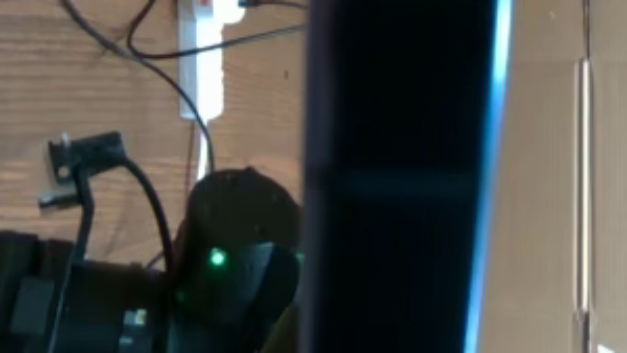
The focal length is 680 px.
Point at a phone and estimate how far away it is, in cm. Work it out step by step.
Position in the image: (402, 143)
Endpoints: (305, 158), (493, 165)
Size in pixels = sqrt((493 - 305)**2 + (165 - 158)**2) = 188 px
Actual size ~ 1.4 cm
Depth = focal length * actual size / size in pixels = 680 * 1.4 / 188 = 5.1 cm
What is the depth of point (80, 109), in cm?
56.1
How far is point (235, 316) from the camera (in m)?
0.35
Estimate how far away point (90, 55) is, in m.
0.57
